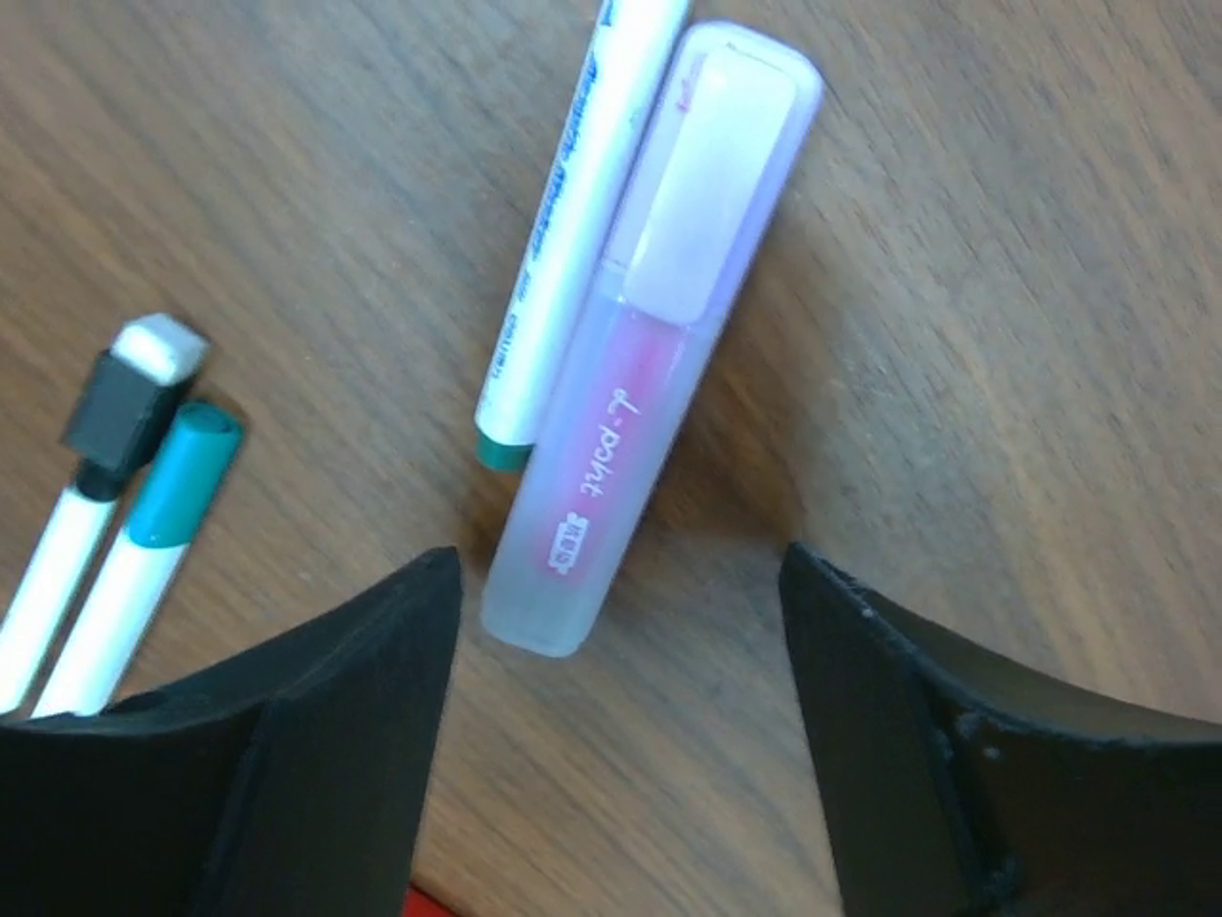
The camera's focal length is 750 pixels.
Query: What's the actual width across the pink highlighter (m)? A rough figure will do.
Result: 0.02 metres.
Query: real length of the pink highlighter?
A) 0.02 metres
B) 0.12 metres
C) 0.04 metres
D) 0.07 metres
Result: B
